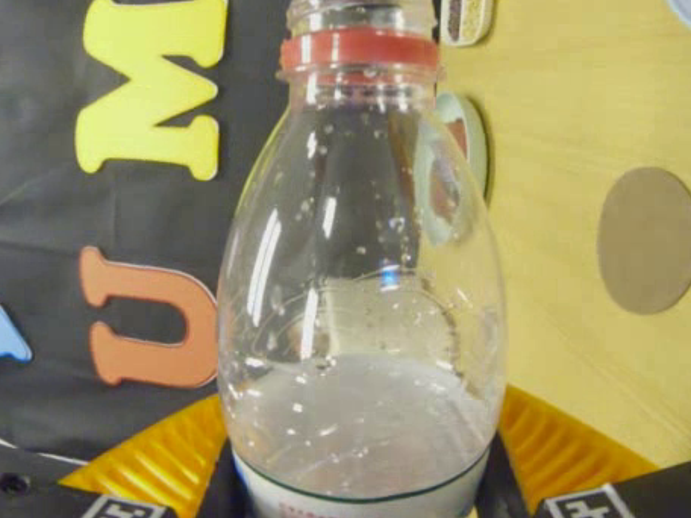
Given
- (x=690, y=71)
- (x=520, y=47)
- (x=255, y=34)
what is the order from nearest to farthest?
(x=690, y=71) → (x=520, y=47) → (x=255, y=34)

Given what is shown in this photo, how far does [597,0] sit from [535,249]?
24.9 cm

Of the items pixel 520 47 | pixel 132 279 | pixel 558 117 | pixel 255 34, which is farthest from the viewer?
pixel 132 279

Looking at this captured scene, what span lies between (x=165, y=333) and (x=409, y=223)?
89.5 cm

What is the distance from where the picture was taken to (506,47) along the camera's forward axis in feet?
1.453

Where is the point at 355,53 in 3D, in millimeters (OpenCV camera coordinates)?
(2, -43, 83)

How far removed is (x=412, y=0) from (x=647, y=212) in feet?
0.825

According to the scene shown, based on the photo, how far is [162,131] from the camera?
766 millimetres

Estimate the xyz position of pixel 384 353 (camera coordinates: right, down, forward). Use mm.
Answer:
(7, 20, 87)

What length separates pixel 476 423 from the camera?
9.3cm

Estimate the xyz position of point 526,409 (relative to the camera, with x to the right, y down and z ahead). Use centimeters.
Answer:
(4.6, 4.6, 11.8)

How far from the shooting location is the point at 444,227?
8.8 centimetres

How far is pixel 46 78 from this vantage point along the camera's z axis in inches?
28.59

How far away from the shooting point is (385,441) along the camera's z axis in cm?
8.9

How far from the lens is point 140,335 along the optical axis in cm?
89.3

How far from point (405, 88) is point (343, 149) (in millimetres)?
18

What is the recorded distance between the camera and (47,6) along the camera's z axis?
2.222ft

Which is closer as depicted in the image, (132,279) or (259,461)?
(259,461)

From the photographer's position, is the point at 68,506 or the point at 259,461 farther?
the point at 259,461

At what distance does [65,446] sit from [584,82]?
51.12 inches

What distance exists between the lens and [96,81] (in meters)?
0.732

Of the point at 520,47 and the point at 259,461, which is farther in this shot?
the point at 520,47
